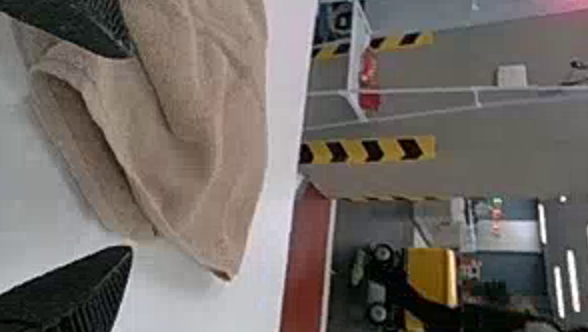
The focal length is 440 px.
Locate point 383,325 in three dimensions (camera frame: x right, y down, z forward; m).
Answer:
(0.780, 1.393, 3.851)

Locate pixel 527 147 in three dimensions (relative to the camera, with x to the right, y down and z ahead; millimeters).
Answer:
(1037, -86, 1916)

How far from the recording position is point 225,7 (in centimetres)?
34.6

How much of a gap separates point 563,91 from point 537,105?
0.392 feet

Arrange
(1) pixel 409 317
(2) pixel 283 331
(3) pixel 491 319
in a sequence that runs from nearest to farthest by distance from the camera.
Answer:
(2) pixel 283 331, (3) pixel 491 319, (1) pixel 409 317

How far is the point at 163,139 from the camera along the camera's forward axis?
293 mm

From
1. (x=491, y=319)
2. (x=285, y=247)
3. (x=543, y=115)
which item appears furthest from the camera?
(x=491, y=319)

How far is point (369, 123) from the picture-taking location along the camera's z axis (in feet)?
7.248

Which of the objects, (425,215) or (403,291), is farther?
(425,215)

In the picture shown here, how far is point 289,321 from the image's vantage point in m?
2.439

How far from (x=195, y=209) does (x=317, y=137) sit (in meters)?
2.049

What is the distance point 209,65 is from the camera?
0.311 m

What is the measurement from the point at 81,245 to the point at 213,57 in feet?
0.500

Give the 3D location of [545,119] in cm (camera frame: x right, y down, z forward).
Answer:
(111.0, -20.9, 189.8)

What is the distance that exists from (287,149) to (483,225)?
14.464 meters

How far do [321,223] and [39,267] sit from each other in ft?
9.003

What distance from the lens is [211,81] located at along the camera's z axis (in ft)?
1.015

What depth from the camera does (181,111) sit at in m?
0.285

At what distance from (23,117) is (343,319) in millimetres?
3400

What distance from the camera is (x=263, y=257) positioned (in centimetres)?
47.0

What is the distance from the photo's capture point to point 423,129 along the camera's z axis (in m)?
2.111

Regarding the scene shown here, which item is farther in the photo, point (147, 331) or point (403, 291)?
point (403, 291)
